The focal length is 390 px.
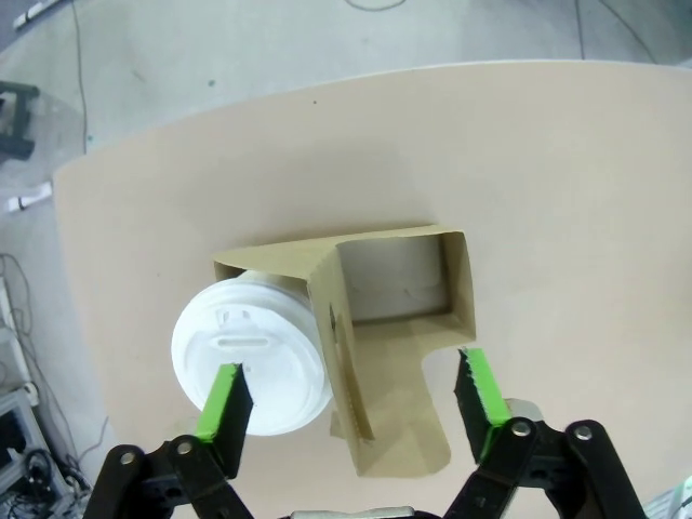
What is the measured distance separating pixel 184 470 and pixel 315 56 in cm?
129.3

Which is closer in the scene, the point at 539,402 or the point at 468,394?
the point at 468,394

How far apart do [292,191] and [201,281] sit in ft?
0.405

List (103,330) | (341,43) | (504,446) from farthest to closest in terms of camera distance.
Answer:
(341,43) > (103,330) > (504,446)

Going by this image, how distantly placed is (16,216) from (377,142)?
1664 millimetres

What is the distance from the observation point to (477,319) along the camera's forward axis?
361 millimetres

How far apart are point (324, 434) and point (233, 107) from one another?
1.106ft

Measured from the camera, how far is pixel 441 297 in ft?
1.174

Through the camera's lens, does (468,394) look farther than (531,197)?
No

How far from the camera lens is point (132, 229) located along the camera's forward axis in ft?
1.178

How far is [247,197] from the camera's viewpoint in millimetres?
353

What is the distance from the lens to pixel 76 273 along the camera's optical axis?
366mm

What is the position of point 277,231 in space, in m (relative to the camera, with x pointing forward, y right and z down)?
(0.354, -0.063, -0.030)

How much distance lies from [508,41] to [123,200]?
4.189 ft

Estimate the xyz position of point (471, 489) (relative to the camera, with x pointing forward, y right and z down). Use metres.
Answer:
(0.075, 0.028, 0.050)

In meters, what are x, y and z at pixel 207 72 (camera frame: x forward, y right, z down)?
(1.178, -0.476, -0.660)

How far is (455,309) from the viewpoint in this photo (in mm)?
354

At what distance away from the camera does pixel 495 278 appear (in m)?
0.355

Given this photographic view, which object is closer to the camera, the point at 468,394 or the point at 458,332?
the point at 468,394

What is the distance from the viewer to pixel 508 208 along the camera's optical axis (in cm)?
34.7

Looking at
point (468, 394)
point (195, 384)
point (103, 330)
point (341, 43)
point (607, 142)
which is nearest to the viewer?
point (468, 394)

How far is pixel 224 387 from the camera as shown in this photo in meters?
0.123

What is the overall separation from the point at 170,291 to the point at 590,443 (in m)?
0.372
